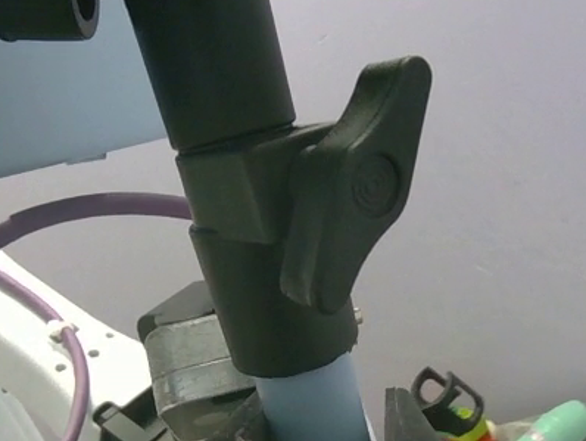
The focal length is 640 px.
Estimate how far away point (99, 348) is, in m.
0.34
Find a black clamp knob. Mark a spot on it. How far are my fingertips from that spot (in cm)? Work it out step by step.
Where the fingertips would meet: pixel (331, 397), depth: about 14.9 cm
Black clamp knob: pixel (351, 171), depth: about 9.9 cm
Forward = object depth - fingertip depth = 9.9 - 14.9 = -5.0 cm
Right of the fingertips: about 0.5 cm
Down from the fingertips: about -4.1 cm
Straight-line distance = sqrt(forward^2 + right^2 + down^2) = sqrt((-5.0)^2 + 0.5^2 + (-4.1)^2) = 6.5 cm
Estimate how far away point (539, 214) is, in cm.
68.2
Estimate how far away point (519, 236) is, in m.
0.69
